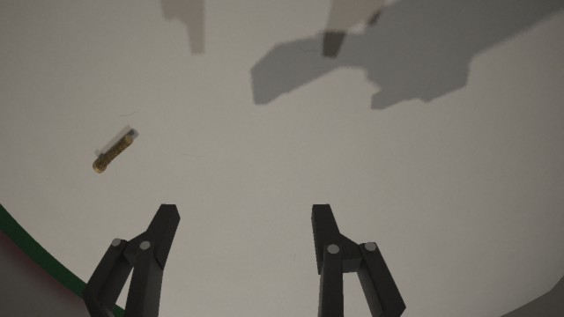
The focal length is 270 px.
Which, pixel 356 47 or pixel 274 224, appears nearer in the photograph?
pixel 356 47

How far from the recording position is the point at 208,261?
0.29m

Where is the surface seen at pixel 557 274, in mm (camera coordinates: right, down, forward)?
(716, 301, 391)

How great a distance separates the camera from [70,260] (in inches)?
13.42

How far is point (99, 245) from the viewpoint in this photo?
0.29 m

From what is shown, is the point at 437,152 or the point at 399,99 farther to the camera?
the point at 437,152

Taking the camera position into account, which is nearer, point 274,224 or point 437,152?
point 437,152

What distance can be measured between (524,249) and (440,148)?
31.9 centimetres

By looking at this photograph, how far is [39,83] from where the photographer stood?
15.7 centimetres

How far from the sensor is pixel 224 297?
0.35 metres

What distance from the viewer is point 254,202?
22.4 centimetres

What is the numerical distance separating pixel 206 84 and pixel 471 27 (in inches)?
6.93

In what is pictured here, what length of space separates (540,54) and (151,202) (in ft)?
1.18

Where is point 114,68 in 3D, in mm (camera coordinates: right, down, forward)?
(-115, -62, 154)

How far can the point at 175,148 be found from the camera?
0.19 metres

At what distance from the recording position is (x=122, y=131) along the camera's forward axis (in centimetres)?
18.5

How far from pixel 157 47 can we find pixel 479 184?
28.6cm

